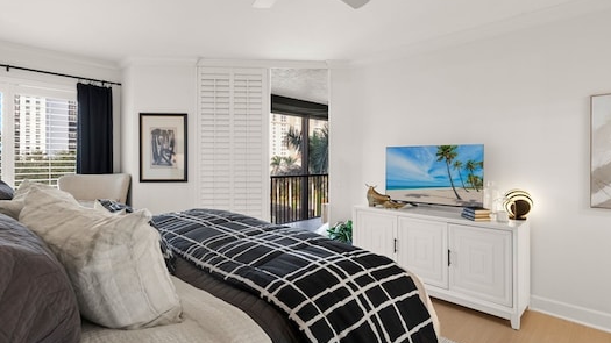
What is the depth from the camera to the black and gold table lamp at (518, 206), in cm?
290.2
